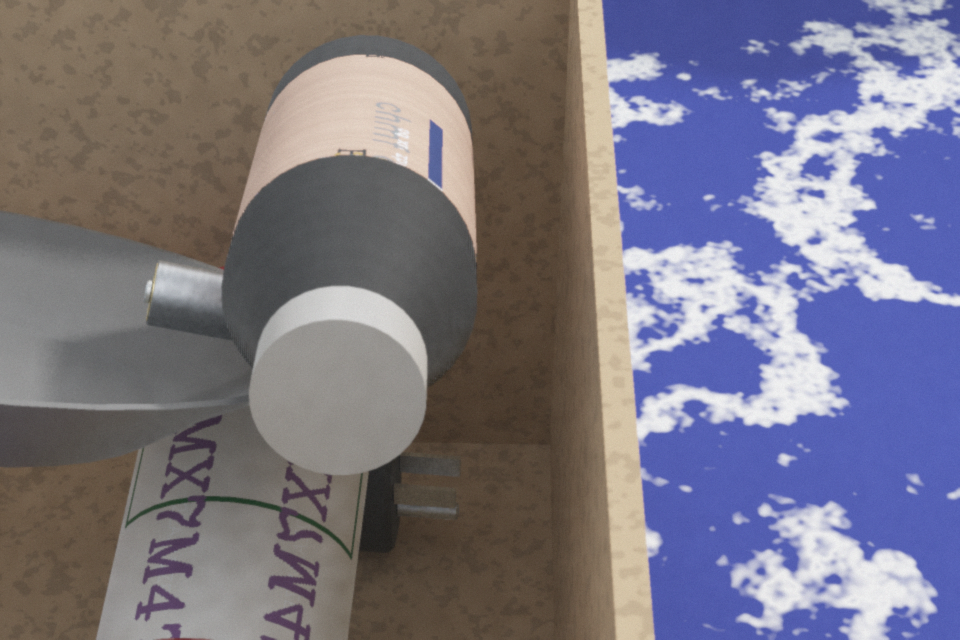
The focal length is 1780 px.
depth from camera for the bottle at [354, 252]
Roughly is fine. 314 mm
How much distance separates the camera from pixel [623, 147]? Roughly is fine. 670 mm
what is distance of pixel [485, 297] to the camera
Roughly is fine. 499 mm
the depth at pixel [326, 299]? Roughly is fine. 301 mm
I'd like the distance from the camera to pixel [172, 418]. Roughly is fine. 331 mm
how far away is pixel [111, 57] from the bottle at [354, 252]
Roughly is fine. 166 mm
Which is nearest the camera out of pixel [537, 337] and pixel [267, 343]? Pixel [267, 343]
